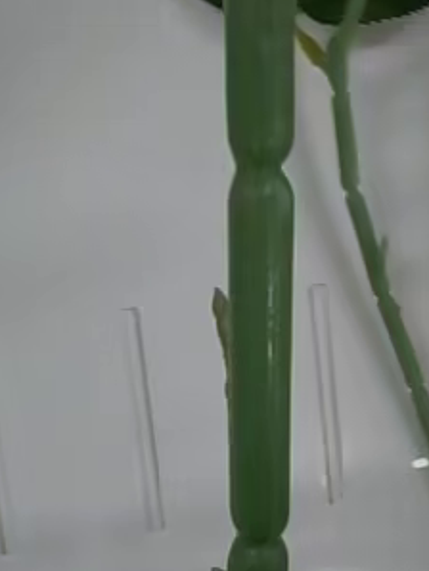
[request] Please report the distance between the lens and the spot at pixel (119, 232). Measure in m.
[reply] About 0.24 m
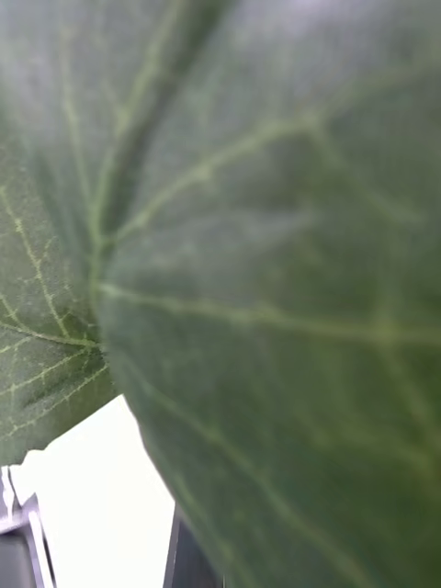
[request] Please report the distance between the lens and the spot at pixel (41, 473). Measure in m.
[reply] About 0.45 m
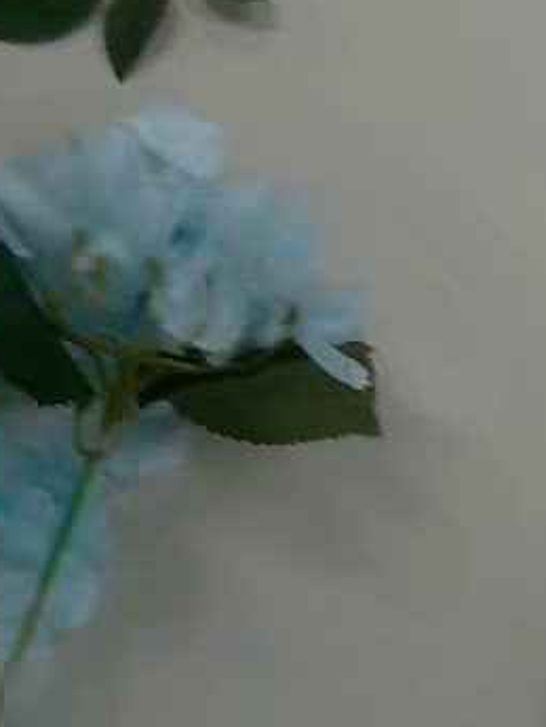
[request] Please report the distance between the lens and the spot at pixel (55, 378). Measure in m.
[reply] About 0.25 m
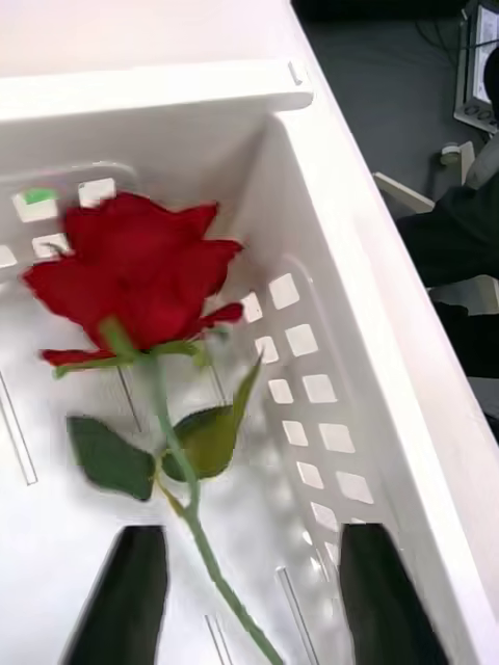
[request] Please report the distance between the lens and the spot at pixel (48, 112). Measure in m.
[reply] About 0.13 m
